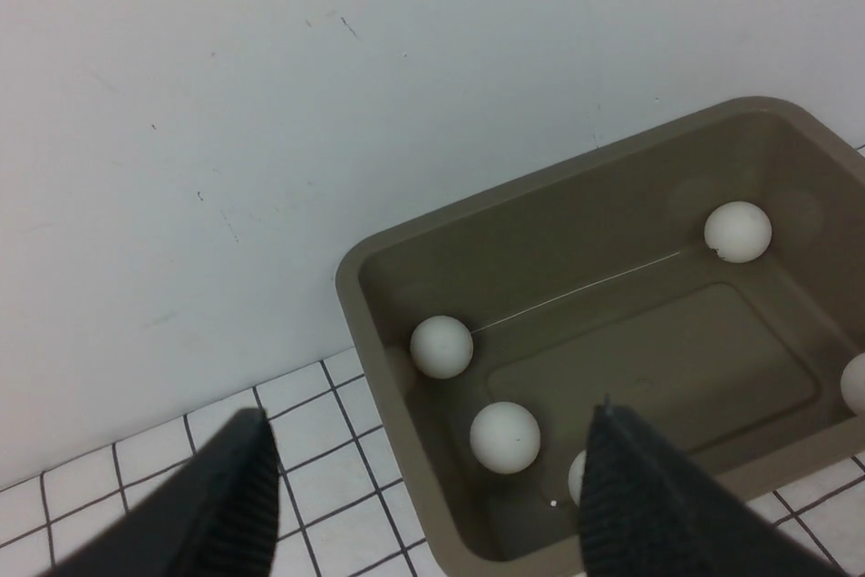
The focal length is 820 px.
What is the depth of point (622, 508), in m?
0.099
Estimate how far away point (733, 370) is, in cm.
48.5
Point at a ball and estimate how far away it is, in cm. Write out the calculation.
Location: (502, 433)
Endpoints: (505, 402), (505, 474)
Span in pixels = 474 - 402 = 72 px
Real span ~ 3.8 cm
Depth = focal length * real span / span in pixels = 820 * 3.8 / 72 = 43.3 cm
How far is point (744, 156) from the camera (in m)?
0.516
